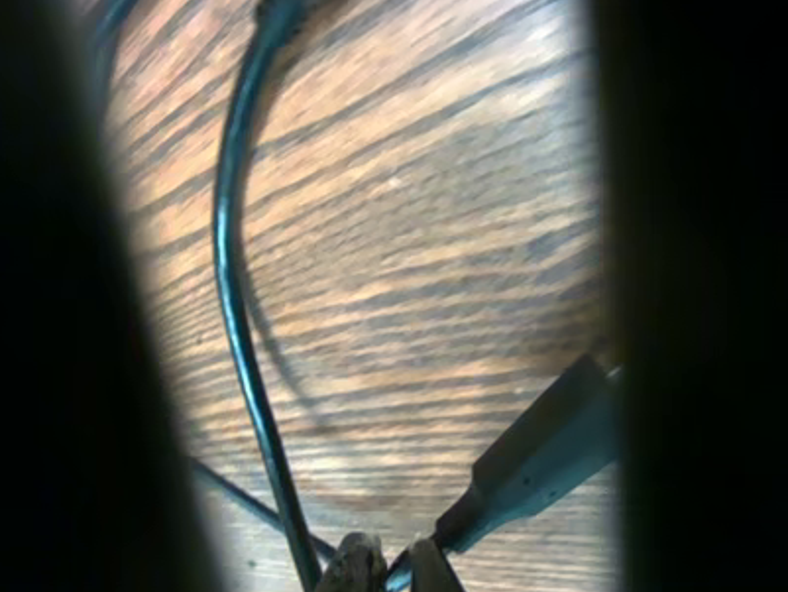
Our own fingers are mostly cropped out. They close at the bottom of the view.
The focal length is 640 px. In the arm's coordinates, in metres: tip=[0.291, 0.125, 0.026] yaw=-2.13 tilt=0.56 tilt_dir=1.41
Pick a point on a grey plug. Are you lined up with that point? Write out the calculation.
Grey plug: at (547, 457)
Where the gripper would land: (501, 420)
Offset right in the picture ~ 0.010 m
Offset up in the picture ~ 0.001 m
Picture right, in the arm's axes = (cos(yaw), sin(yaw)) = (cos(-2.13), sin(-2.13)) = (-0.531, -0.848)
Picture up, in the arm's axes = (-sin(yaw), cos(yaw)) = (0.848, -0.531)
Move = offset right * picture right + offset up * picture up = 0.010 * (-0.531, -0.848) + 0.001 * (0.848, -0.531) = (-0.004, -0.009) m
Target = tip + move = (0.291, 0.125) + (-0.004, -0.009) = (0.287, 0.116) m
Distance to move = sqrt((-0.004)**2 + (-0.009)**2) = 0.010 m
Lined up (within 0.02 m)? 0.010 < 0.02, so yes
